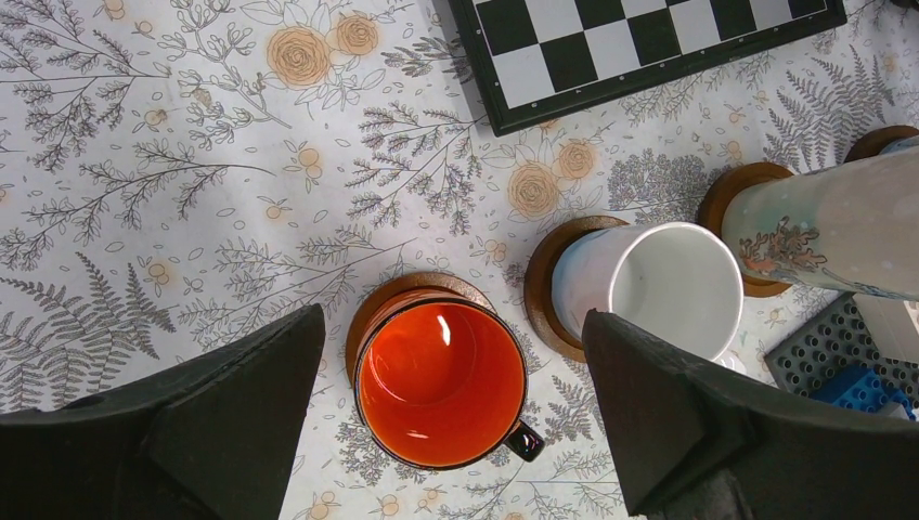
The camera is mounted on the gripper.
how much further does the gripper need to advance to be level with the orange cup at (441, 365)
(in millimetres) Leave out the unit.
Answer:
68
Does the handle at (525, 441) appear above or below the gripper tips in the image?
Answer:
below
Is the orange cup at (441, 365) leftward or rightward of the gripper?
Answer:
left
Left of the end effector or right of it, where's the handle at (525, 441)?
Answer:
right
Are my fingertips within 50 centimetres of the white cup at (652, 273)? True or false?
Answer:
true
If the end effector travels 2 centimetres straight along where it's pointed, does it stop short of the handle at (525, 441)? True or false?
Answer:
false
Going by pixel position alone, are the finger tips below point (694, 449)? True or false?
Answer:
false
